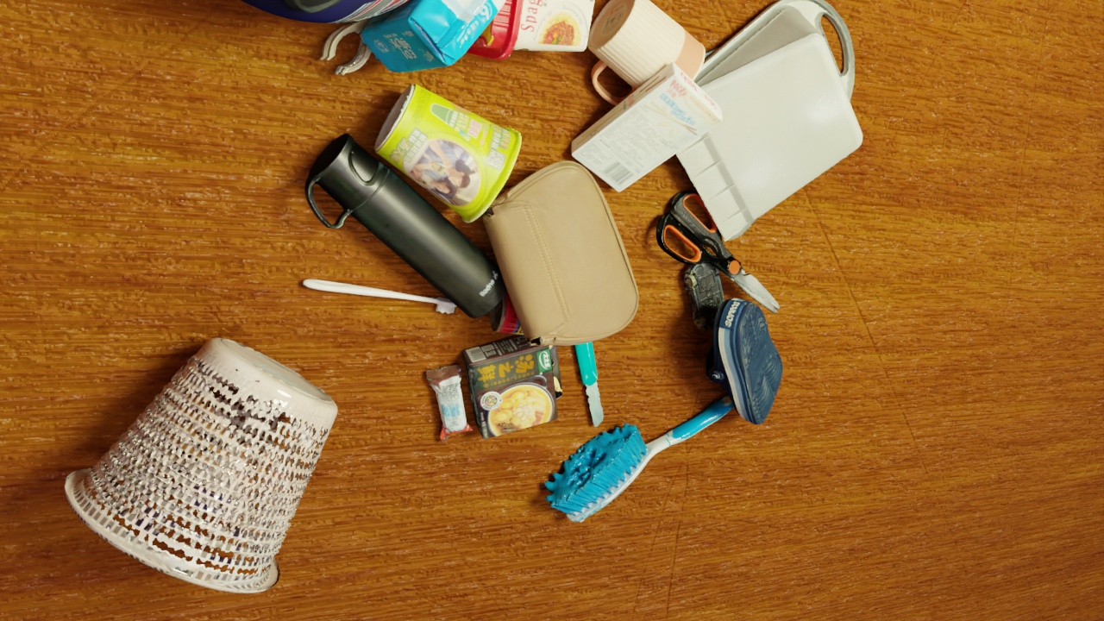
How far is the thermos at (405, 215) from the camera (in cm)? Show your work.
Edges: (314, 161), (494, 310)
Real size across the line of sight ~ 25.3 cm
Apparent size = sqrt((494 - 314)**2 + (310 - 161)**2) = 234 px
Focal length ~ 790 px
Depth = focal length * real size / apparent size = 790 * 25.3 / 234 = 85.4 cm
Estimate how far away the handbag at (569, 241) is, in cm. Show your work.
Edges: (531, 175), (593, 342)
Real size across the line of sight ~ 20.4 cm
Apparent size = sqrt((593 - 531)**2 + (342 - 175)**2) = 178 px
Depth = focal length * real size / apparent size = 790 * 20.4 / 178 = 90.5 cm
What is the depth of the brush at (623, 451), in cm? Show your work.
Edges: (568, 517), (728, 397)
Real size across the line of sight ~ 28.5 cm
Apparent size = sqrt((728 - 568)**2 + (517 - 397)**2) = 200 px
Depth = focal length * real size / apparent size = 790 * 28.5 / 200 = 112.6 cm
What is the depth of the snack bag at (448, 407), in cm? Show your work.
Edges: (442, 367), (456, 433)
Real size across the line of sight ~ 8.4 cm
Apparent size = sqrt((456 - 442)**2 + (433 - 367)**2) = 67 px
Depth = focal length * real size / apparent size = 790 * 8.4 / 67 = 99.0 cm
